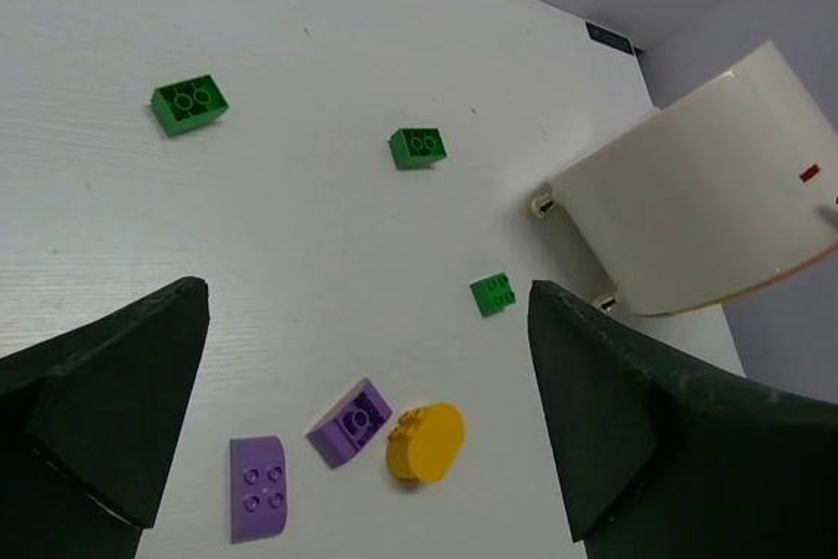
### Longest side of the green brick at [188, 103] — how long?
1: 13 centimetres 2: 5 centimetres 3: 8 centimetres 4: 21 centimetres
2

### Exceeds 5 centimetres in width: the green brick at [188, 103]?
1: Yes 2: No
2

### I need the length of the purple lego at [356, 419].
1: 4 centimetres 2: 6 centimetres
2

